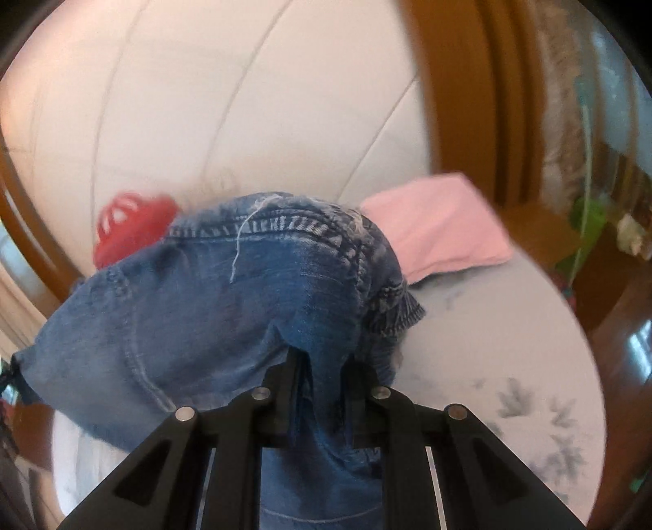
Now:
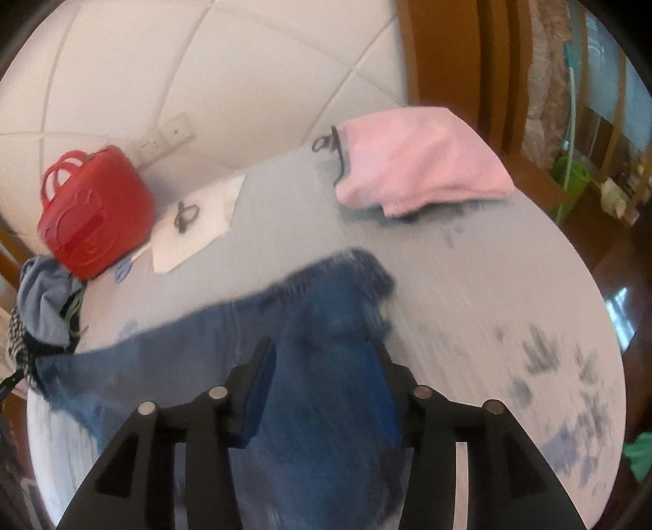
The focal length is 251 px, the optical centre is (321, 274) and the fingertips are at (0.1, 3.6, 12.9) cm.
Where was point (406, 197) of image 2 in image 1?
[412, 271]
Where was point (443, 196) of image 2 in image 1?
[444, 268]
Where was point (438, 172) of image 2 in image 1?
[441, 248]
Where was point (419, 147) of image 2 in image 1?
[426, 227]
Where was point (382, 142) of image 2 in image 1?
[395, 223]
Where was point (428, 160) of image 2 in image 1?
[433, 238]
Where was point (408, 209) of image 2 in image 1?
[413, 281]
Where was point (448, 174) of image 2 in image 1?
[450, 249]
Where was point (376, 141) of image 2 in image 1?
[390, 222]
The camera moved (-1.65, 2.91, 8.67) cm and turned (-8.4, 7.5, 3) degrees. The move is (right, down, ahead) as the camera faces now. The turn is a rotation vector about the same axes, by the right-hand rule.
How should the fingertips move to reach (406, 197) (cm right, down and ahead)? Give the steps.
Same point in image 1: (412, 271)
Lens distortion: too large to triangulate
Estimated depth: about 26.8 cm
Right of the camera: about 9.8 cm
Down from the camera: about -8.9 cm
Offset = (right, down, depth) - fingertips = (9.8, -8.9, 26.8) - (0.1, 3.6, 12.9) = (9.7, -12.5, 13.9) cm
Is that point where the fingertips would close? no
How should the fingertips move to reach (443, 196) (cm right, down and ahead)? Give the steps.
Same point in image 1: (444, 268)
Lens distortion: too large to triangulate
Estimated depth: about 28.5 cm
Right of the camera: about 15.7 cm
Down from the camera: about -10.2 cm
Offset = (right, down, depth) - fingertips = (15.7, -10.2, 28.5) - (0.1, 3.6, 12.9) = (15.6, -13.8, 15.6) cm
Is that point where the fingertips would close? no
